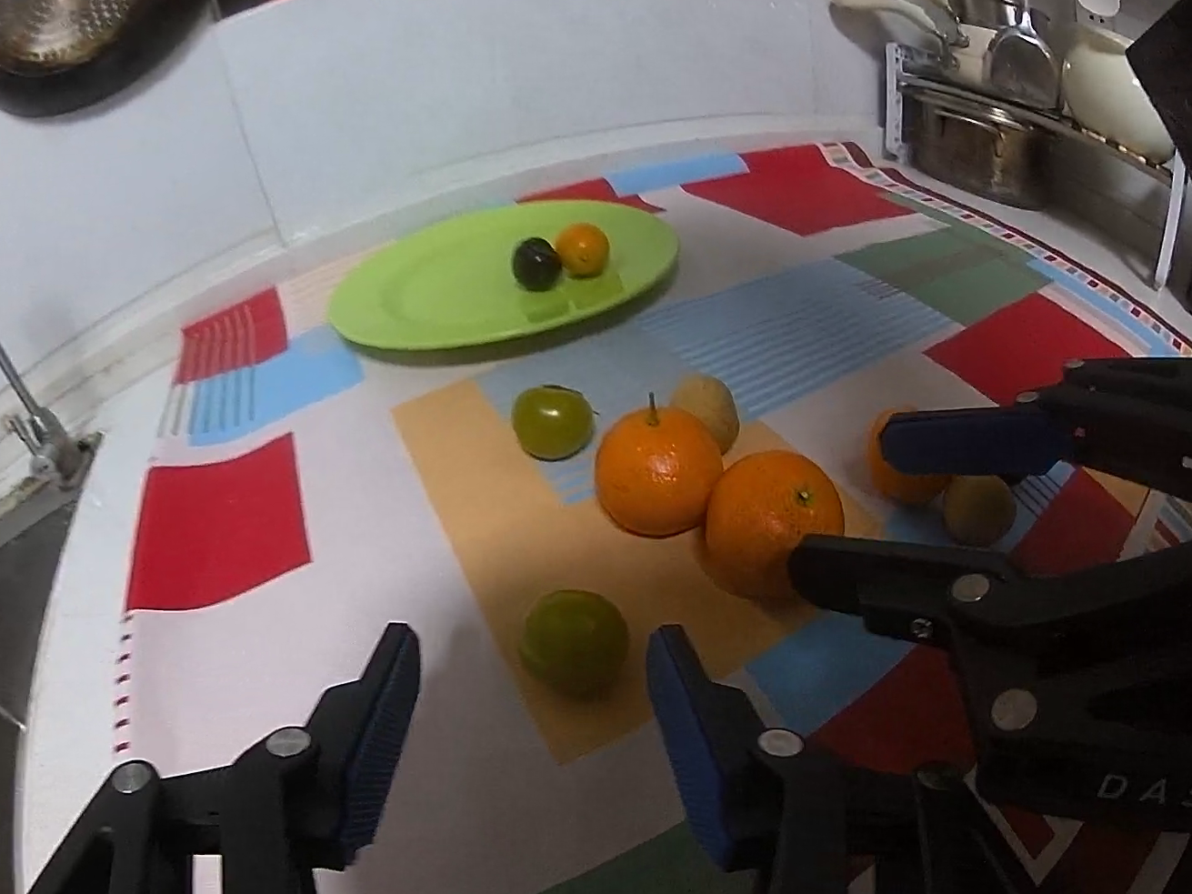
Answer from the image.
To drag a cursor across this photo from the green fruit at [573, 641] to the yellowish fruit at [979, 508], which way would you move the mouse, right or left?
right
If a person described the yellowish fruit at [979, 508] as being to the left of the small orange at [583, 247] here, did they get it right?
no
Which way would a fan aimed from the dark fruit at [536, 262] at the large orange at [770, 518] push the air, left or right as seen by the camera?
right
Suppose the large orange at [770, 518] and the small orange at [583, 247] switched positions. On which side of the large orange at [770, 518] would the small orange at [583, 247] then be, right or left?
right
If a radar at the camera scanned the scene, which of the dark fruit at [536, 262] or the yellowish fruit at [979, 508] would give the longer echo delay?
the dark fruit
